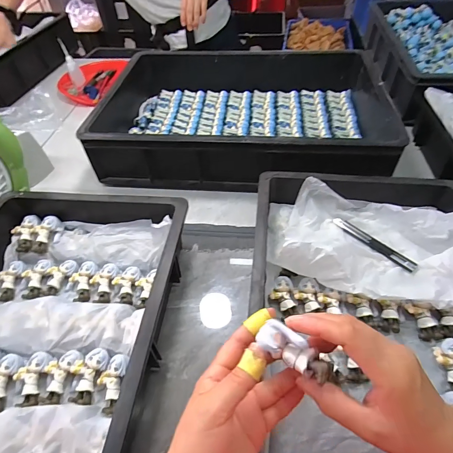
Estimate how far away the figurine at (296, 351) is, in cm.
23.7
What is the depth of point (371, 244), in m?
0.479
